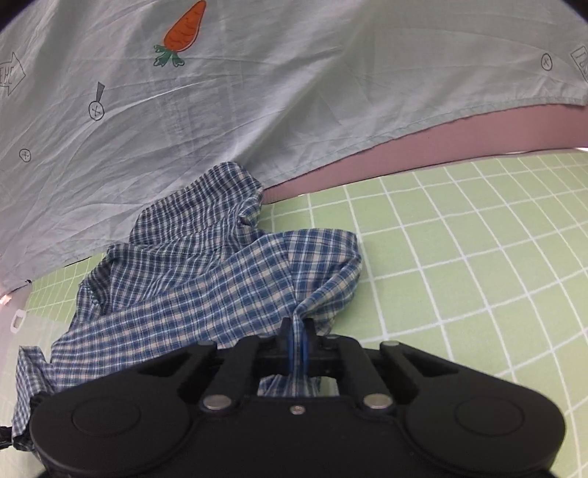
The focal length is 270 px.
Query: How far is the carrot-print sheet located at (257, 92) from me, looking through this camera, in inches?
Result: About 8.6 inches.
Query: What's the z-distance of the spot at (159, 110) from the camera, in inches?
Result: About 8.7 inches.
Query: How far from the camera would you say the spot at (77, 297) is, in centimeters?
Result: About 22.8 centimeters.
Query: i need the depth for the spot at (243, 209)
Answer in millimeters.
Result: About 224 millimeters.
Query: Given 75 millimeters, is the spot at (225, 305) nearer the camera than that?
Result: Nope.
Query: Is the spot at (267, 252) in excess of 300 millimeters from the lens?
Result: Nope.
